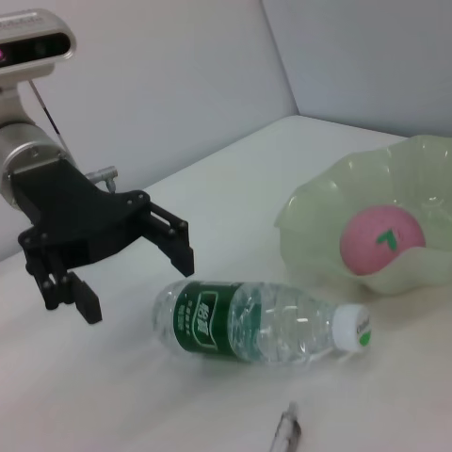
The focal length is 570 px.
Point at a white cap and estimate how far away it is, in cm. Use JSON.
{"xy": [350, 317], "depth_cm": 38.9}
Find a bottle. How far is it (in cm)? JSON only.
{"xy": [251, 322], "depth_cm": 41.7}
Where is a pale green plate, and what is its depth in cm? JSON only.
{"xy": [448, 181], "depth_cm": 54.2}
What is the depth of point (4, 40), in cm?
37.2
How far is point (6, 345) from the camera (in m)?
0.616
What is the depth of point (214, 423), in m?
0.409
